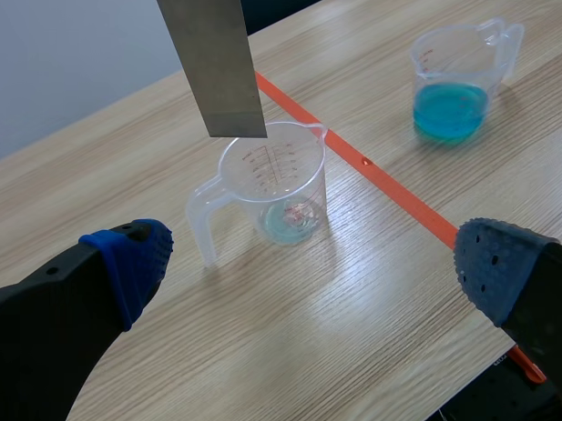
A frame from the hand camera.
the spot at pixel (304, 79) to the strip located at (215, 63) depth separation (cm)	37.5
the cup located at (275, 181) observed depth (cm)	37.4
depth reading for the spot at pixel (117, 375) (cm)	30.6
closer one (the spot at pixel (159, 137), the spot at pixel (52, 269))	spot at pixel (52, 269)
